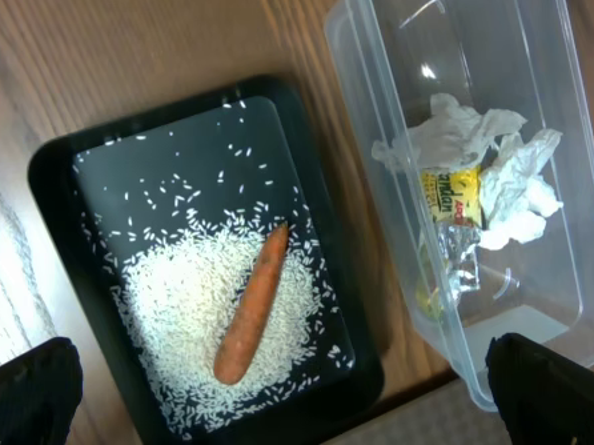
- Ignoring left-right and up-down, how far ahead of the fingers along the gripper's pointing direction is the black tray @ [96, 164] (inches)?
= 8.9
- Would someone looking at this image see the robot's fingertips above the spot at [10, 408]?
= yes
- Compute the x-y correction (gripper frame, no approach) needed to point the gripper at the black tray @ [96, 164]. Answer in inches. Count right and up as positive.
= [-5.3, -1.6]
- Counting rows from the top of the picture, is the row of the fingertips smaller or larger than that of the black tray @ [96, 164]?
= larger
